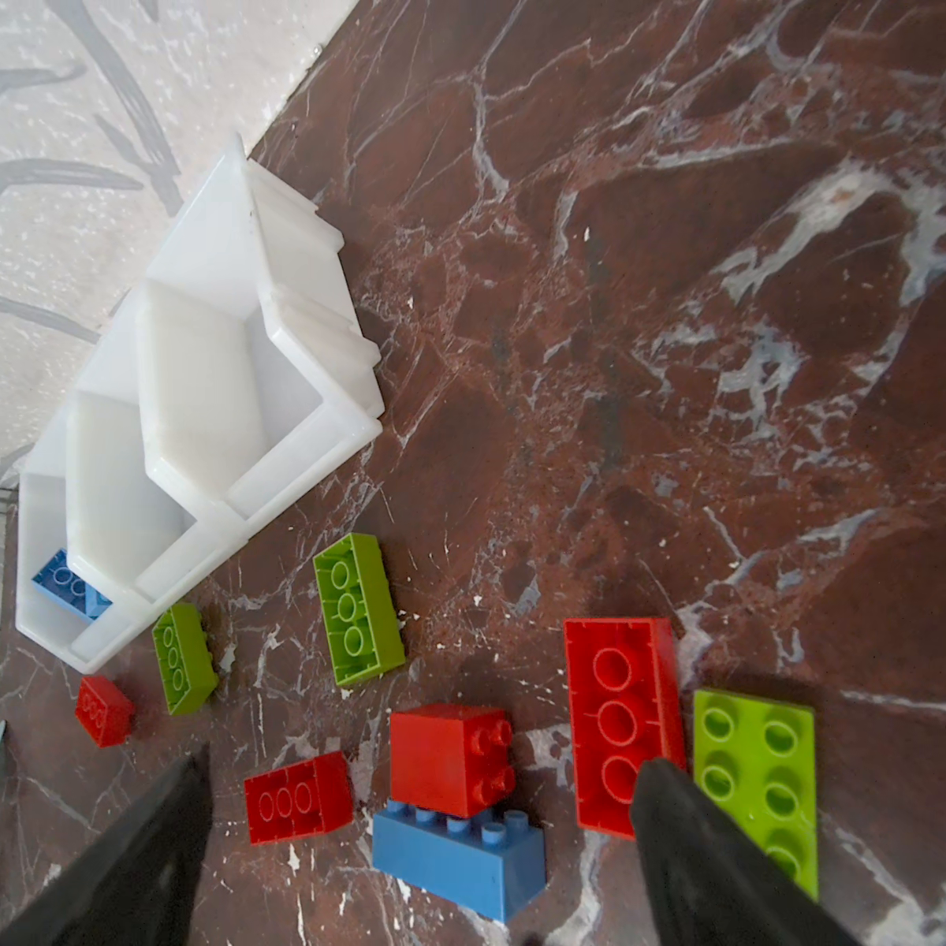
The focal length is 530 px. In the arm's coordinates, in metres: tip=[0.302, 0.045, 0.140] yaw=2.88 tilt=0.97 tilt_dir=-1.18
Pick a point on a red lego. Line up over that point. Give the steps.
Red lego: at (452, 773)
Where the gripper would land: (632, 703)
Error right in the image ≈ -0.068 m
Error up in the image ≈ -0.029 m
Image right, in the arm's axes = (cos(yaw), sin(yaw)) = (cos(2.88), sin(2.88)) = (-0.966, 0.259)
Image up, in the arm's axes = (-sin(yaw), cos(yaw)) = (-0.259, -0.966)
Move = error right * image right + error up * image up = -0.068 * (-0.966, 0.259) + (-0.029) * (-0.259, -0.966) = (0.073, 0.010) m
New position = tip + move = (0.302, 0.045) + (0.073, 0.010) = (0.375, 0.055) m
Distance to move = sqrt(0.073^2 + 0.010^2) = 0.074 m
Lined up already (within 0.02 m)? 0.074 >= 0.02, so no
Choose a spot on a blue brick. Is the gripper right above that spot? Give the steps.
Blue brick: at (478, 862)
Where the gripper would land: (632, 703)
Error right in the image ≈ -0.057 m
Error up in the image ≈ -0.055 m
Image right, in the arm's axes = (cos(yaw), sin(yaw)) = (cos(2.88), sin(2.88)) = (-0.966, 0.259)
Image up, in the arm's axes = (-sin(yaw), cos(yaw)) = (-0.259, -0.966)
Move = error right * image right + error up * image up = -0.057 * (-0.966, 0.259) + (-0.055) * (-0.259, -0.966) = (0.069, 0.038) m
New position = tip + move = (0.302, 0.045) + (0.069, 0.038) = (0.371, 0.083) m
Distance to move = sqrt(0.069^2 + 0.038^2) = 0.079 m
Lined up (within 0.02 m)? 0.079 >= 0.02, so no
